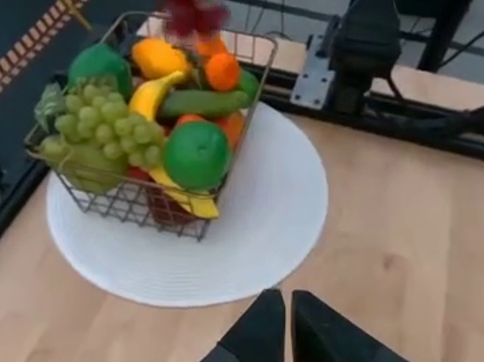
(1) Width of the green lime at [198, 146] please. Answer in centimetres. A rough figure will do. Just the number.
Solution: 6
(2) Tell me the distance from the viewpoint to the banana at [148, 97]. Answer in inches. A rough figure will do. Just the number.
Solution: 20
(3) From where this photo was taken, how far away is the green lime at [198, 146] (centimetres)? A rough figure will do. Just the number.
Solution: 40
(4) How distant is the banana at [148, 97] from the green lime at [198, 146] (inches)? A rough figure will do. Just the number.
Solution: 6
